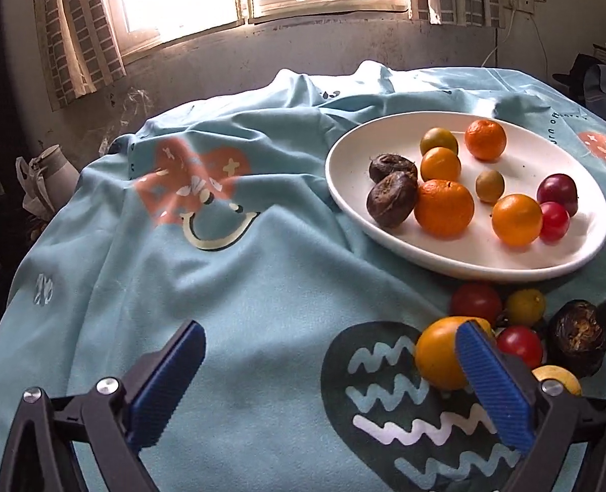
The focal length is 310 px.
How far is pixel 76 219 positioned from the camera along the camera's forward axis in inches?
10.90

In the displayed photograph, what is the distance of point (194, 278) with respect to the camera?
215 millimetres

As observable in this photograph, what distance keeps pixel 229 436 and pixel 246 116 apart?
32.6 cm

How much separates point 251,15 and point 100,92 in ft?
2.122

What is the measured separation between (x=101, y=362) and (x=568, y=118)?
62.1 centimetres

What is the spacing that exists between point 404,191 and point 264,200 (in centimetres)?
12.9

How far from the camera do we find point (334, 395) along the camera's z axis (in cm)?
15.0

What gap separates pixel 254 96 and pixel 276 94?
4.8cm

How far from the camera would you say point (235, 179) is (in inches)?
11.48

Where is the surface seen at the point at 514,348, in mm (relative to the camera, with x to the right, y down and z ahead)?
(107, 54, 126)

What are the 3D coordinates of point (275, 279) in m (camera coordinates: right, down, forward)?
(-0.019, 0.023, 0.213)

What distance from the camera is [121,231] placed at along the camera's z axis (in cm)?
24.6

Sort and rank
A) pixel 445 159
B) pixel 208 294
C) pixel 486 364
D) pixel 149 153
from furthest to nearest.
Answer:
pixel 149 153
pixel 445 159
pixel 208 294
pixel 486 364

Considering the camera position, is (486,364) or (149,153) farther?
(149,153)

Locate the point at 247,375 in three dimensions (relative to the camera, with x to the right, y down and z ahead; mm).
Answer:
(-32, 73, 163)

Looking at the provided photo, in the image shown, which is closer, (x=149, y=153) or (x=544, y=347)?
(x=544, y=347)

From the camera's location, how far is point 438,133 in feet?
0.850

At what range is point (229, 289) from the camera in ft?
0.697

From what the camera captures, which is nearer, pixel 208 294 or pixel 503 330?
pixel 503 330

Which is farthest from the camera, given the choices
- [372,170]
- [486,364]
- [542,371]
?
[372,170]

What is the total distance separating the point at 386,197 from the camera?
0.663 ft

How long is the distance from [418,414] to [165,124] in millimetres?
538

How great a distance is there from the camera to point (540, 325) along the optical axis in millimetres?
145
